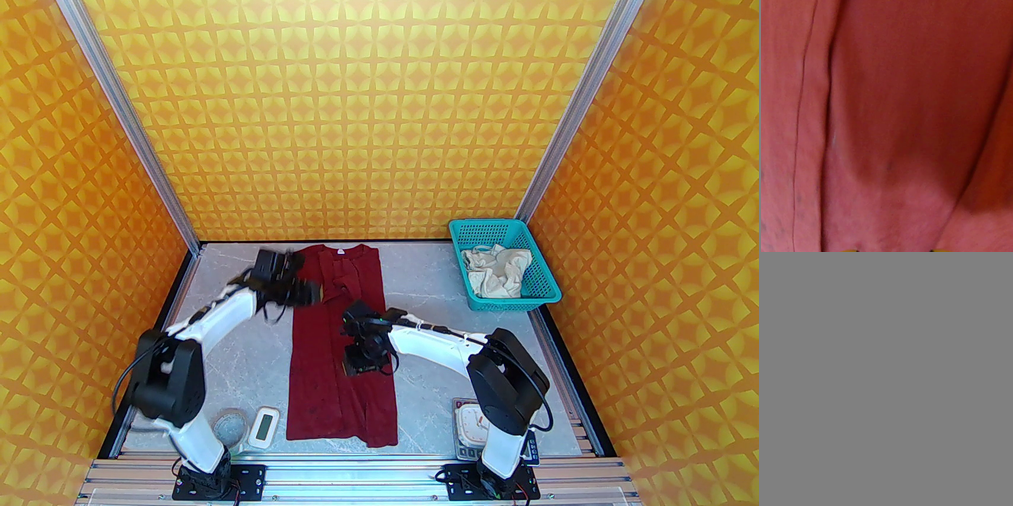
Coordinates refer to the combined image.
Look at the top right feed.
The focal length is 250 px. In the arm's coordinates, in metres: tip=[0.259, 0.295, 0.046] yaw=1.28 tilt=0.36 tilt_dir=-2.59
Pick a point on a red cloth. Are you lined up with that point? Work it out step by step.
Red cloth: at (908, 77)
Going straight down, the gripper lands at: (911, 203)
Offset right in the picture ~ -0.003 m
Offset up in the picture ~ 0.066 m
Picture right, in the arm's axes = (cos(yaw), sin(yaw)) = (cos(1.28), sin(1.28)) = (0.287, 0.958)
Picture up, in the arm's axes = (-sin(yaw), cos(yaw)) = (-0.958, 0.287)
Move = offset right * picture right + offset up * picture up = -0.003 * (0.287, 0.958) + 0.066 * (-0.958, 0.287) = (-0.064, 0.016) m
New position = tip + move = (0.259, 0.295) + (-0.064, 0.016) = (0.195, 0.311) m
Length of the move = sqrt((-0.064)**2 + 0.016**2) = 0.066 m
Lined up (within 0.02 m)? 0.066 >= 0.02, so no
